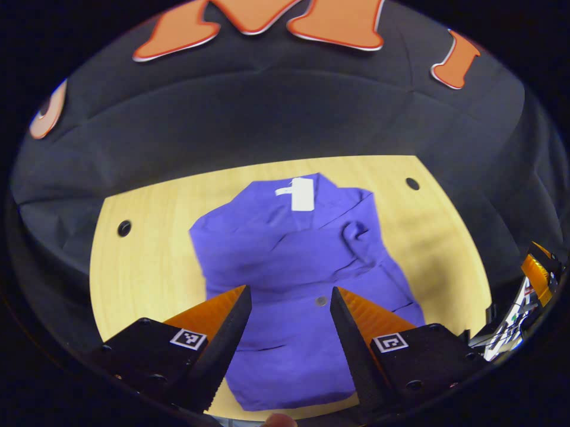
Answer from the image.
The distance between the lens and the surface at (378,321) is 0.083 metres.
Of the surface at (221,87) and the surface at (198,115), the one with the larger depth is the surface at (198,115).
Measured in 3D, the distance from the surface at (439,267) to the surface at (405,310) is 0.178 metres.
The estimated depth of the surface at (424,296) from the camera is 0.317 metres.
From the viewpoint of this photo, the surface at (405,310) is 0.298 metres away.
